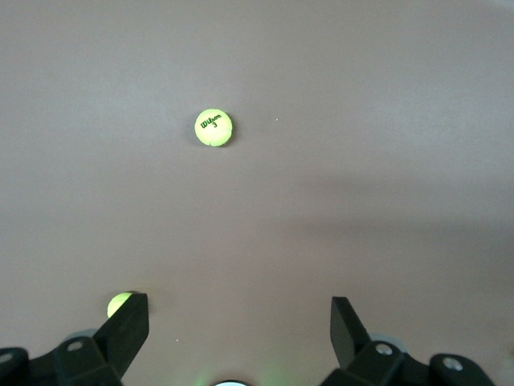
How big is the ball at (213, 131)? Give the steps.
Actual size ≈ 6.6 cm
Endpoints: (213, 108), (213, 145)
Size in the image = 145 - 108 = 37 px
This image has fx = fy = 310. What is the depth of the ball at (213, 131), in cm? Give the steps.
Distance = focal length · actual size / size in the image = 310 · 6.6 / 37 = 55.3 cm
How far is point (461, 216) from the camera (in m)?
0.66
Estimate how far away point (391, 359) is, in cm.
10.1
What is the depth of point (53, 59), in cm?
59.1
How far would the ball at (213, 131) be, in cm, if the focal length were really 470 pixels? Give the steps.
Distance = focal length · actual size / size in the image = 470 · 6.6 / 37 = 83.8 cm
